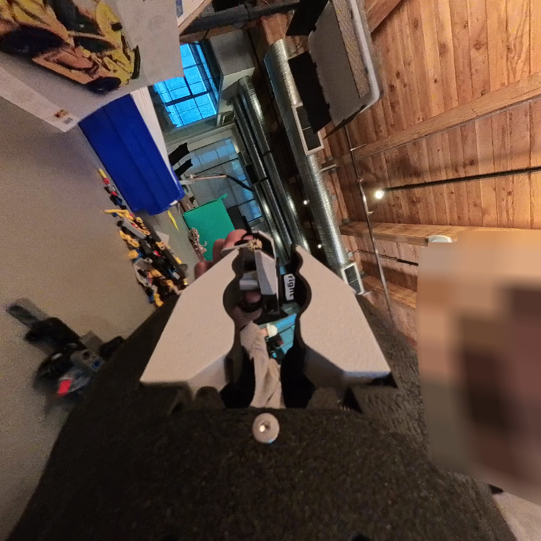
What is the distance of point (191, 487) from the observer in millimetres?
42

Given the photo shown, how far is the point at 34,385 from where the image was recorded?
0.129m

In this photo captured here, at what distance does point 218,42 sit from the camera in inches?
179.15

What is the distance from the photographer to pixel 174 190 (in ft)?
1.483

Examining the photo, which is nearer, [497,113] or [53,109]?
[53,109]

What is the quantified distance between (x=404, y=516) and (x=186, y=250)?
0.925 metres

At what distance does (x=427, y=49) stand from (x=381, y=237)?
2096mm

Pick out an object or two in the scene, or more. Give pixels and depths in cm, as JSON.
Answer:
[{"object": "dark assembly", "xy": [64, 366], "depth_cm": 13.2}, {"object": "blue bin", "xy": [128, 158], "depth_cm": 42.1}, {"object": "gear", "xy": [254, 244], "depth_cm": 19.7}]

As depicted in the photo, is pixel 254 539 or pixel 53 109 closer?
pixel 254 539

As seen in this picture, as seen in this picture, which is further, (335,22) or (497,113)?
(497,113)

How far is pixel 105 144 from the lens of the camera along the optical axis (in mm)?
407

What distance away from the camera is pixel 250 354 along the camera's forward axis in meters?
0.385

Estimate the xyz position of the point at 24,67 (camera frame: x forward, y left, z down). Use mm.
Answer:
(207, 224, -185)

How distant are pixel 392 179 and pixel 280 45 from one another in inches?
94.12

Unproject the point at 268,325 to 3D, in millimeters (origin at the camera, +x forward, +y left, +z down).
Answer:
(3809, 35, 915)

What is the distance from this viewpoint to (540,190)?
1.948 metres

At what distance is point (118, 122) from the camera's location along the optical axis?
1.314 feet

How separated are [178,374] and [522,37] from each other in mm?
2990
